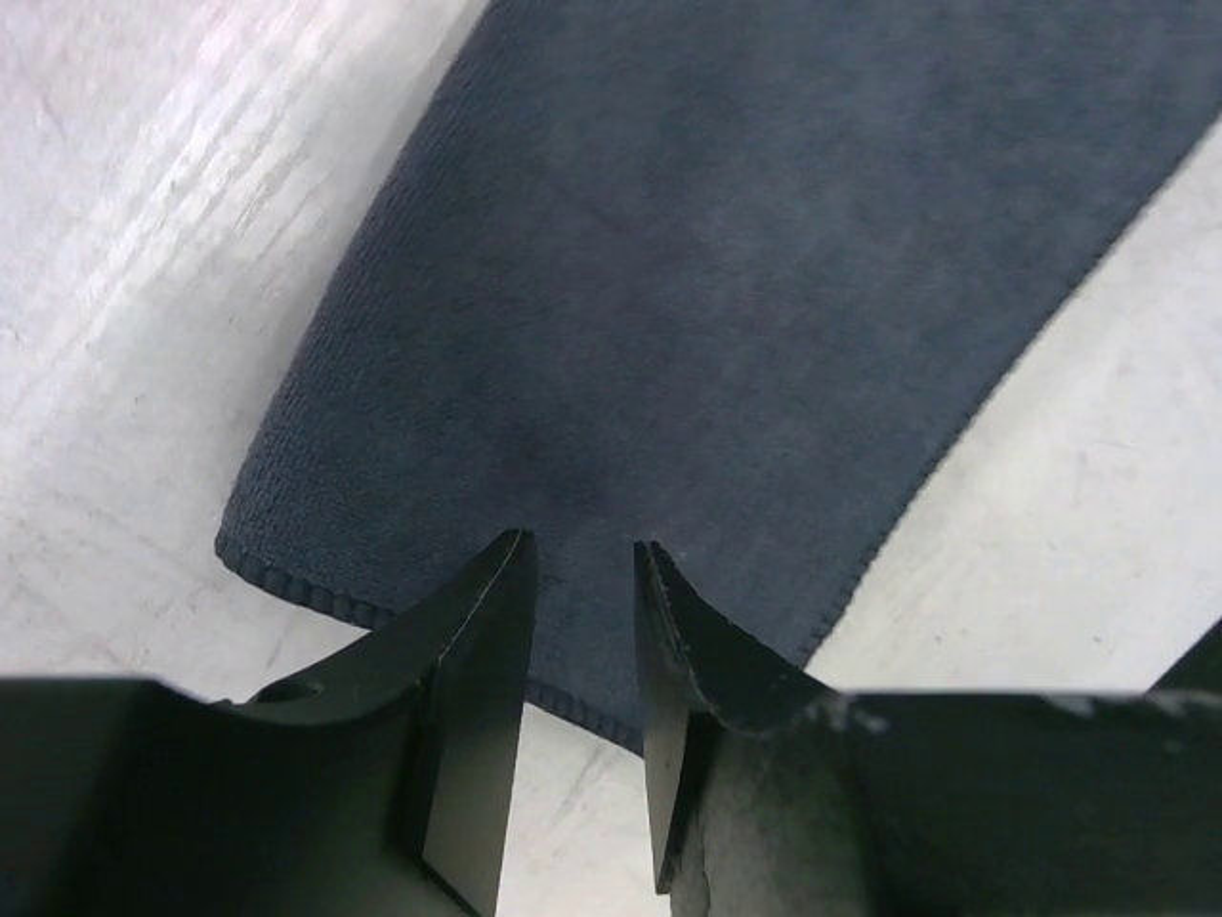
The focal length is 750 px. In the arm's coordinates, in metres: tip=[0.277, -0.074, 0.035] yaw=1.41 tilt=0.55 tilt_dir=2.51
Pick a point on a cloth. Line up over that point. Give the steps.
Cloth: at (697, 266)
Spot straight below the gripper: (560, 506)
Error right in the image ≈ 0.031 m
Error up in the image ≈ 0.052 m
Image right, in the arm's axes = (cos(yaw), sin(yaw)) = (cos(1.41), sin(1.41)) = (0.160, 0.987)
Image up, in the arm's axes = (-sin(yaw), cos(yaw)) = (-0.987, 0.160)
Move = error right * image right + error up * image up = 0.031 * (0.160, 0.987) + 0.052 * (-0.987, 0.160) = (-0.046, 0.039) m
Goal = tip + move = (0.277, -0.074) + (-0.046, 0.039) = (0.231, -0.035) m
Distance to move = sqrt((-0.046)^2 + 0.039^2) = 0.060 m
Lined up before the move (within 0.02 m)? 0.060 >= 0.02, so no
